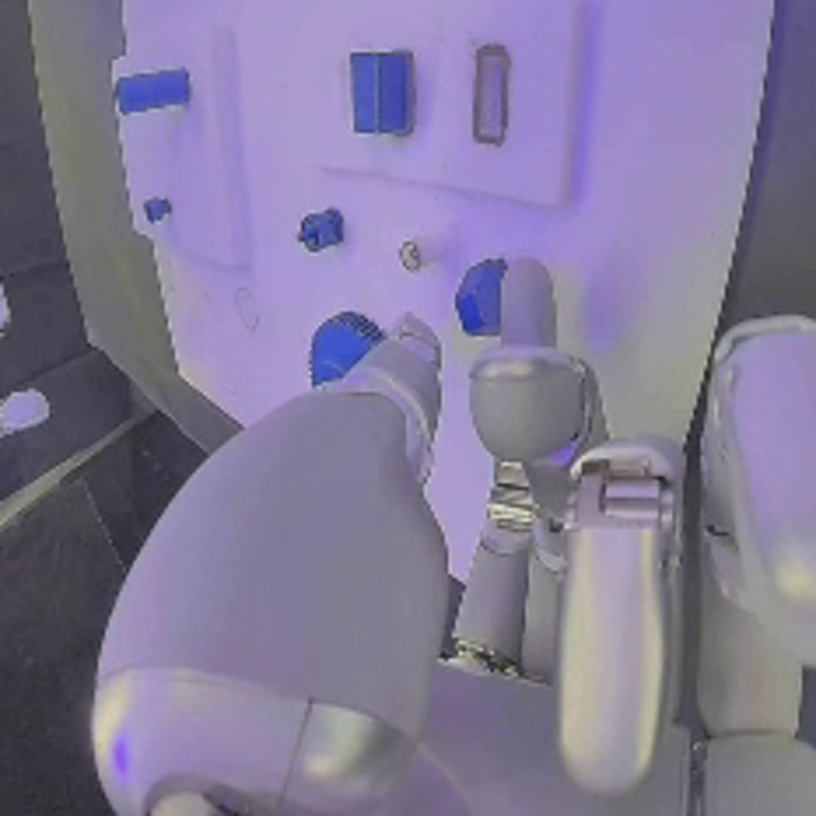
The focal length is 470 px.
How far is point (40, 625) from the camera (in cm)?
66.6
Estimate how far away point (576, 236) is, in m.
0.147
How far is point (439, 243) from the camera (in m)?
0.175
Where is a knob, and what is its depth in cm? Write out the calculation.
Pixel: (334, 348)
Edge pixels: (312, 372), (366, 317)
Span in pixels = sqrt((366 - 312)^2 + (372 - 317)^2) = 77 px
True span: about 3.5 cm
Distance from the camera = focal length * true span / span in pixels = 470 * 3.5 / 77 = 21.4 cm
